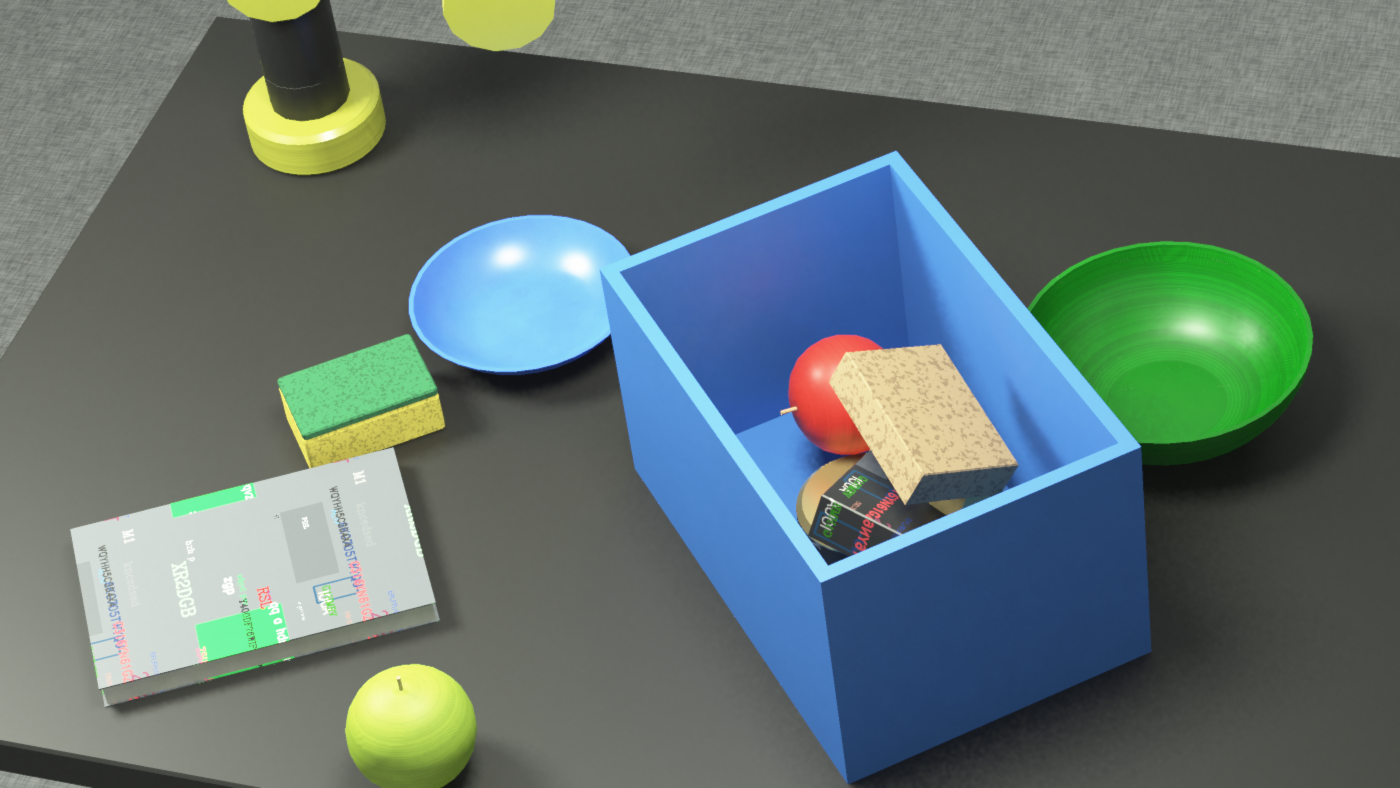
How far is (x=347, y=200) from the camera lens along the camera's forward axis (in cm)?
266.7

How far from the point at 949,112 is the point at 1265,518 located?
0.44m

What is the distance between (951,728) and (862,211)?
336 millimetres

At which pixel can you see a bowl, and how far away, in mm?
(1181, 343), 2463 mm

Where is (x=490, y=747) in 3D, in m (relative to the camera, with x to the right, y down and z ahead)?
(-0.123, 0.208, 2.293)

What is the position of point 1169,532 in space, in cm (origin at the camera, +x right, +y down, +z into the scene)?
(28.4, 8.4, 235.5)

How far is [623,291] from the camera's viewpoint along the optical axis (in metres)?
2.31

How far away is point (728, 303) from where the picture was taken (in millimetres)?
2381

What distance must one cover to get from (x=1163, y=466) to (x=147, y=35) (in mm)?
2143

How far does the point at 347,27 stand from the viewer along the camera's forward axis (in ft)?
13.98

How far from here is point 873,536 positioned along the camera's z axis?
226.0 centimetres

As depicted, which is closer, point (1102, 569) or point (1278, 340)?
point (1102, 569)

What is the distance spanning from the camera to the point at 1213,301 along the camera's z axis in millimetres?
2459

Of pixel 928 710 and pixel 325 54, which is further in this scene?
pixel 325 54

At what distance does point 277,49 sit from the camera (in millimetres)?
2637

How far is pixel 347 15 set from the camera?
4.28 metres

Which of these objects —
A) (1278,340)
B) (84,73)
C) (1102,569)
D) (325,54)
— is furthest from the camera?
(84,73)

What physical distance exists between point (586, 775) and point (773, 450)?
0.28 meters
